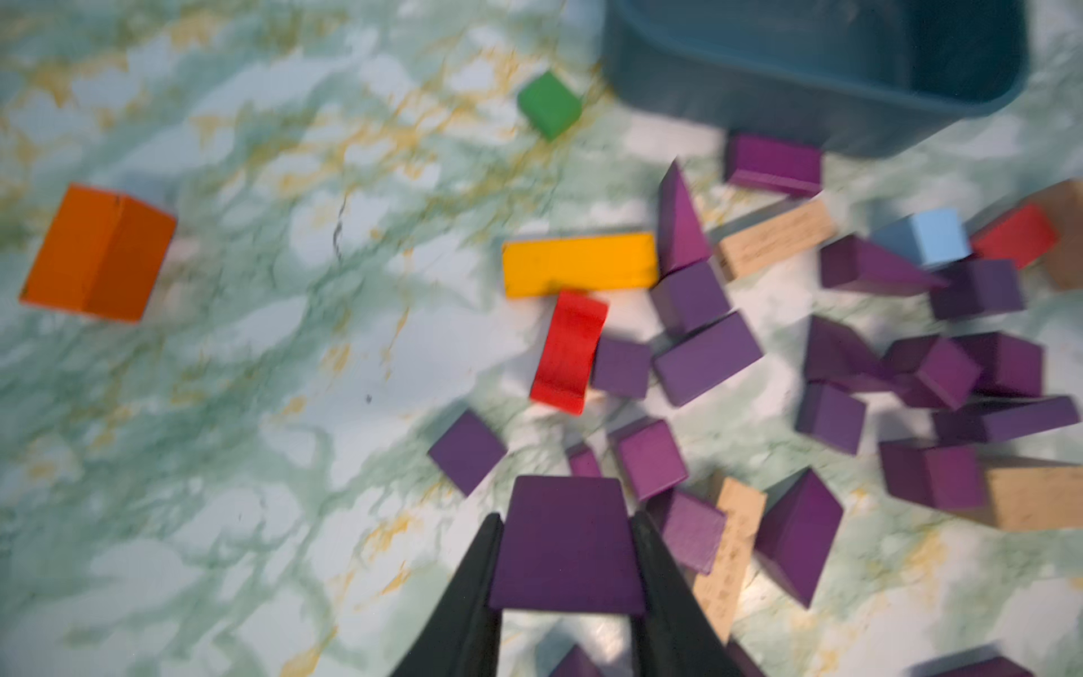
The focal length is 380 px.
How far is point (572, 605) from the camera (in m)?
0.067
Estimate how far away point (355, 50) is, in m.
0.247
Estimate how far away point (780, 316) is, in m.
0.242
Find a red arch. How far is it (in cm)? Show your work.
Location: (568, 351)
Opposite edges: (545, 344), (594, 357)
Span in pixels = √((594 − 545)² + (357 − 344)²) = 51 px
Physical span ≈ 2.8 cm
Depth = focal length × physical span ÷ span in pixels = 380 × 2.8 ÷ 51 = 20.9 cm
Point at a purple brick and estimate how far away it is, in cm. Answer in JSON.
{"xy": [566, 557], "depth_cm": 7.5}
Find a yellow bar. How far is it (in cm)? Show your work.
Location: (580, 263)
Opposite edges: (503, 271), (657, 258)
Span in pixels = √((657 − 503)² + (271 − 258)²) = 155 px
Physical span ≈ 9.0 cm
Depth = focal length × physical span ÷ span in pixels = 380 × 9.0 ÷ 155 = 22.1 cm
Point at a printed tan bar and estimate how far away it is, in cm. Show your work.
Location: (773, 237)
Opposite edges: (767, 220), (784, 260)
Span in pixels = √((784 − 767)² + (260 − 220)²) = 43 px
Physical span ≈ 2.5 cm
Depth = focal length × physical span ÷ span in pixels = 380 × 2.5 ÷ 43 = 22.1 cm
